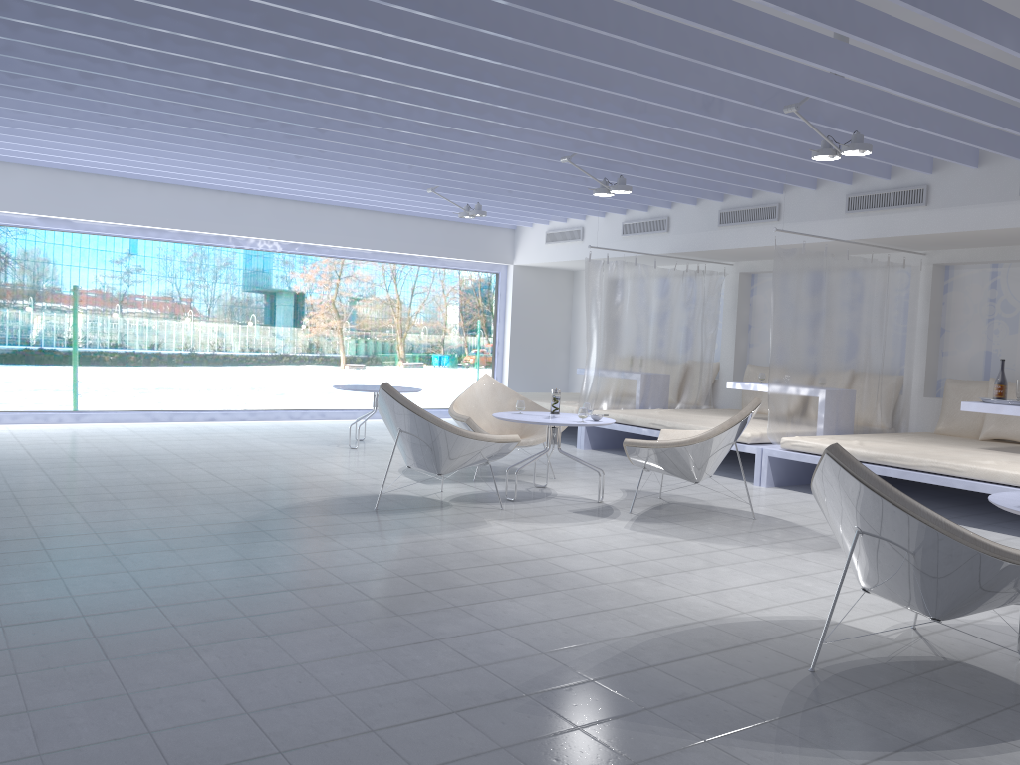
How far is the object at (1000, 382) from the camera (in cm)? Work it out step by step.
Endpoints: (1002, 358), (999, 400)
True span ≈ 29.8 cm
Span in pixels = √((1002 - 999)² + (400 - 358)²) = 42 px
Focal length ≈ 880 px
Depth = focal length × true span / span in pixels = 880 × 29.8 / 42 = 624.4 cm
